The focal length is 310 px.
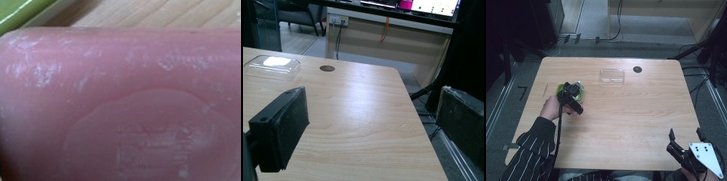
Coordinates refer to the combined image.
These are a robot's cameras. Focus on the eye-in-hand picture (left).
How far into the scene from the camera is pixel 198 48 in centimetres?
6.6

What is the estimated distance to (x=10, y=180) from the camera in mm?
77

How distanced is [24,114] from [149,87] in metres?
0.029

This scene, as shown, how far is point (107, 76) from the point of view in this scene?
6.7 cm

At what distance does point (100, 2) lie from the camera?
139 mm

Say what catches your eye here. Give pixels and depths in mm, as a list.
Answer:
- pink soap bar [153, 127]: 70 mm

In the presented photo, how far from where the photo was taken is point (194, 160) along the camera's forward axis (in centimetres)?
7.4

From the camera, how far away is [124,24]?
141mm

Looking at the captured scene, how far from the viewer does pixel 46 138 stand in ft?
0.235

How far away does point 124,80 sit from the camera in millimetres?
67

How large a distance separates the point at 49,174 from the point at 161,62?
39 millimetres

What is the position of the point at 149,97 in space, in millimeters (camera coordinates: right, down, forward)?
(6, 2, 68)

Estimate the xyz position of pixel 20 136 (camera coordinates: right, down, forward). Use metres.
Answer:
(-0.024, 0.011, 0.072)

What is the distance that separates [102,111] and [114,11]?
8.2 centimetres

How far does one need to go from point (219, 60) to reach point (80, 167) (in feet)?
0.133
